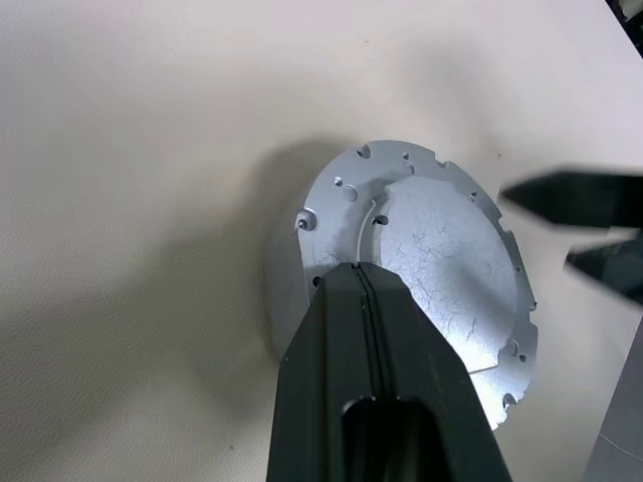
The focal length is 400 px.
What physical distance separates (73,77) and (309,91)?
0.081 metres

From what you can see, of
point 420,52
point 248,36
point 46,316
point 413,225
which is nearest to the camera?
point 46,316

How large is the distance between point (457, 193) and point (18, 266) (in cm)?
12.4

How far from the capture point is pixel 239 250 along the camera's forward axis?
124 mm

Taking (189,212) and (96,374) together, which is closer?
(96,374)

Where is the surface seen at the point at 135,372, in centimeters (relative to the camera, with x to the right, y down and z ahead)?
(-4.8, 3.3, 10.0)

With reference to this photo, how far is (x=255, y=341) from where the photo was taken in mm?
118

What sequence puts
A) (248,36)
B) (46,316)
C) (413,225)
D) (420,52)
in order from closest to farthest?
(46,316)
(413,225)
(248,36)
(420,52)

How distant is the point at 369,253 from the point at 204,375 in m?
0.056

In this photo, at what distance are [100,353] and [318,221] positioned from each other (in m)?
0.065

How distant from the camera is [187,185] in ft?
0.399

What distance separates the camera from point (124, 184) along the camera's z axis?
0.112 metres

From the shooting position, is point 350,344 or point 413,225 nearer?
point 350,344

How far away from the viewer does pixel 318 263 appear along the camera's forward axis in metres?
0.104

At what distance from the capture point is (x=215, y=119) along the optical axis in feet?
0.435

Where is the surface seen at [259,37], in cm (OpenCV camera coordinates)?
(-2.4, -7.9, 15.3)

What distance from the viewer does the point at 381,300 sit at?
0.074 meters

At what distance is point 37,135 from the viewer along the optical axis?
4.14 inches

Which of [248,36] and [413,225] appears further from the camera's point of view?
[248,36]

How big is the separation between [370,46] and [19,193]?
15.3 cm

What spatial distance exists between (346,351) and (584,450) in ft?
0.598

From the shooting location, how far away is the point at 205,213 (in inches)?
4.80

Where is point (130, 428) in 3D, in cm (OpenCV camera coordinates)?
(-4.7, 4.6, 9.6)
